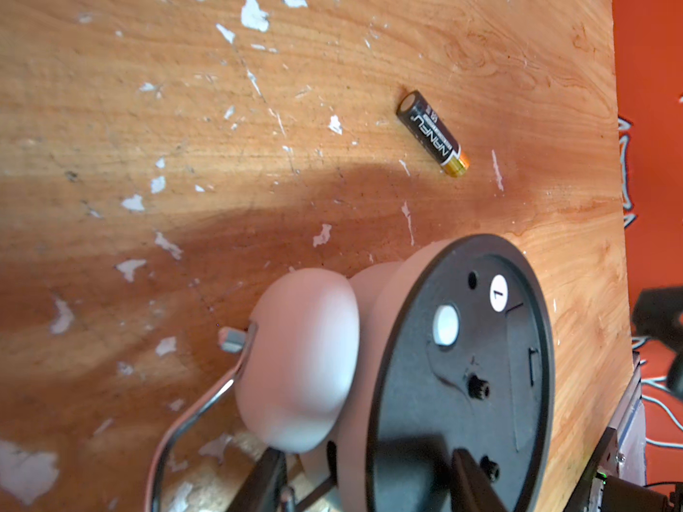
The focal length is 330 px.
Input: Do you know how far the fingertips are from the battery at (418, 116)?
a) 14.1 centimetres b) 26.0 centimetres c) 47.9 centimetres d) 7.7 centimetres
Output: a
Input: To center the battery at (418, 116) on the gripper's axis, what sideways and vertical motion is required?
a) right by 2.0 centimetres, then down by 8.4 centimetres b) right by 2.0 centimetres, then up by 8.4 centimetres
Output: b
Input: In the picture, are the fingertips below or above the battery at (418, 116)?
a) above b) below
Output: b
